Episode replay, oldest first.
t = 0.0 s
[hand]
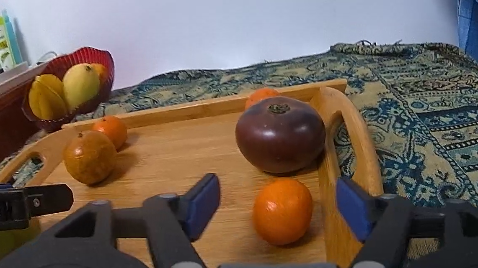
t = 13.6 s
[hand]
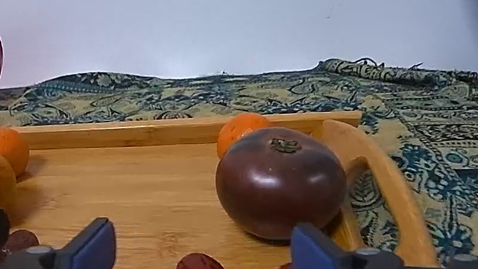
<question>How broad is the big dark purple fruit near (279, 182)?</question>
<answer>6.6 centimetres</answer>
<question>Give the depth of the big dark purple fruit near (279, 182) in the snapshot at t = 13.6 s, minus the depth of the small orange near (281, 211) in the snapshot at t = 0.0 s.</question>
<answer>5.3 centimetres</answer>
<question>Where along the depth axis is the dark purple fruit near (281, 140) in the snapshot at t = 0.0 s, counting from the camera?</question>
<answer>20.7 centimetres</answer>
